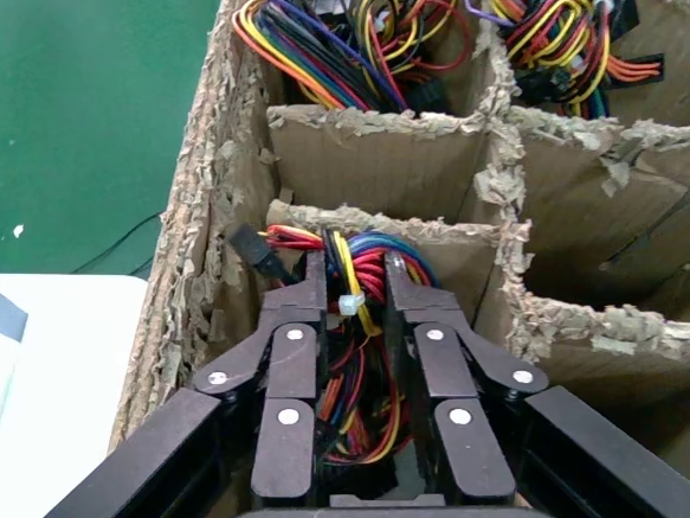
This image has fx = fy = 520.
<question>For this image, determine the depth of pixel 171,371.
(A) 25.0 cm
(B) 14.6 cm</question>
<answer>(B)</answer>
<question>I'd like the distance from the camera to pixel 384,46.
(A) 11.1 cm
(B) 20.8 cm</question>
<answer>(B)</answer>
<question>Tell me by how much pixel 392,27 is farther from the camera than pixel 155,299.
(A) 10.9 cm
(B) 5.7 cm</question>
<answer>(B)</answer>
